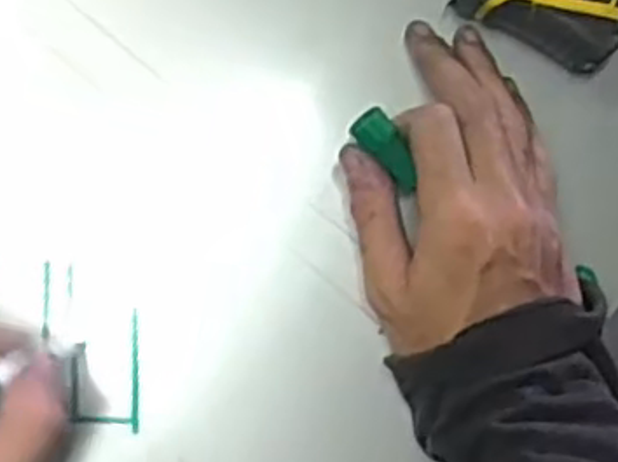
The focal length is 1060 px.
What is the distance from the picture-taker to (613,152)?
0.474 meters

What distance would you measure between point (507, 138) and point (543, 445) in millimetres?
126

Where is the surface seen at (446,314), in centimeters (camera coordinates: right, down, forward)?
(5.4, 3.3, 41.4)

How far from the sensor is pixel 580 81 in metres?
0.476

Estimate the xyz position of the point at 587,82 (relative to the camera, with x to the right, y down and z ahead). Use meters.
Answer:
(0.127, -0.068, 0.477)

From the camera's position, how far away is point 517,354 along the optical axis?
0.409m

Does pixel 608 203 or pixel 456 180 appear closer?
pixel 456 180

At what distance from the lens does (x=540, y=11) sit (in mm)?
446

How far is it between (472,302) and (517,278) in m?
0.021

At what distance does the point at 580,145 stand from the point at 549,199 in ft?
0.160

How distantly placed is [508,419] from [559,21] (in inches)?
6.69

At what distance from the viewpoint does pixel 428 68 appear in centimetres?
44.4

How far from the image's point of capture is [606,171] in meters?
0.474

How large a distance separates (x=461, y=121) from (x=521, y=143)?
0.029m

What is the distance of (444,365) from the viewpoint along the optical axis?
41.7 centimetres

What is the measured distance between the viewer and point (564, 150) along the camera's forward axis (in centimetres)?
47.9

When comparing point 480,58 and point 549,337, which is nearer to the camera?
point 549,337

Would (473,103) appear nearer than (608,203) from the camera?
Yes

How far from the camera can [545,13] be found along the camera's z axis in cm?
44.6

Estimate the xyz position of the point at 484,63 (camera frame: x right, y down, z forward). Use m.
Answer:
(0.077, -0.073, 0.458)

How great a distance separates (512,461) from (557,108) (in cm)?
17.1
